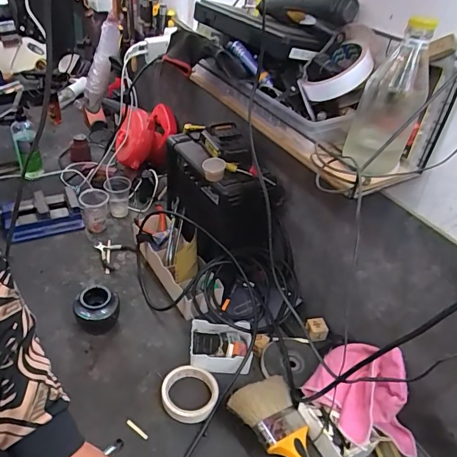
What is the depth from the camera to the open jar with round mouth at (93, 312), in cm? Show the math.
Edges: (96, 285), (96, 334)
Real size across the line of sight ≈ 9.7 cm
Apparent size = 334 − 285 = 49 px
Focal length ≈ 420 px
Depth = focal length × real size / apparent size = 420 × 9.7 / 49 = 83.1 cm
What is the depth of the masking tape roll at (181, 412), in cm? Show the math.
Edges: (189, 365), (189, 423)
Real size across the line of sight ≈ 9.9 cm
Apparent size = 423 − 365 = 58 px
Depth = focal length × real size / apparent size = 420 × 9.9 / 58 = 71.7 cm
